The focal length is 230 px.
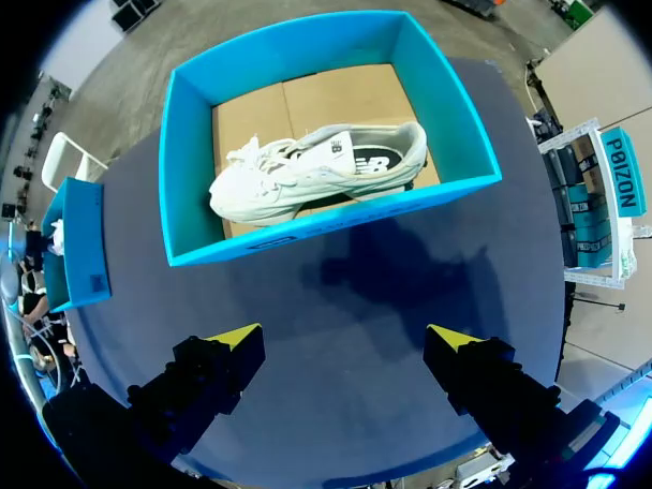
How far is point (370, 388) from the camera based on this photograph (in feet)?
1.066

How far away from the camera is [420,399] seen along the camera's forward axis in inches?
12.52

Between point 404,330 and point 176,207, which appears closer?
point 176,207

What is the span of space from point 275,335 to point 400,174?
29.6cm

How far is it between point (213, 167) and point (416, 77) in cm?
36.6

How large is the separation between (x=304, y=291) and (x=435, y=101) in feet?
1.124

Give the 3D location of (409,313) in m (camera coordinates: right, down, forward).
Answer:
(0.128, 0.108, 0.323)

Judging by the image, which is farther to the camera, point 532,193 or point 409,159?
point 532,193

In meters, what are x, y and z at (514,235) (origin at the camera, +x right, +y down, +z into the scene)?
(0.344, -0.018, 0.309)

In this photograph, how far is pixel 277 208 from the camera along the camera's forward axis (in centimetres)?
26.8

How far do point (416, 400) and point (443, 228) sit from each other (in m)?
0.315

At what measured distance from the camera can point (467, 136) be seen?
8.32 inches

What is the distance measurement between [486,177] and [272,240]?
0.779 ft

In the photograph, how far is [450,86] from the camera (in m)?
0.198

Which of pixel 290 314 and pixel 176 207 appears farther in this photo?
pixel 290 314

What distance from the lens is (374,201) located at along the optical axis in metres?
0.188

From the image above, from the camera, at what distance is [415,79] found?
10.66 inches

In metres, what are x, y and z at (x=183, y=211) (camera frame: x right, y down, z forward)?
(-0.178, -0.041, 0.240)

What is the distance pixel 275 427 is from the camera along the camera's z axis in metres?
0.335

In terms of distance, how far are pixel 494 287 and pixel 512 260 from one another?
6.5cm

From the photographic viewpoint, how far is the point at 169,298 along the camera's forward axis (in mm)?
350
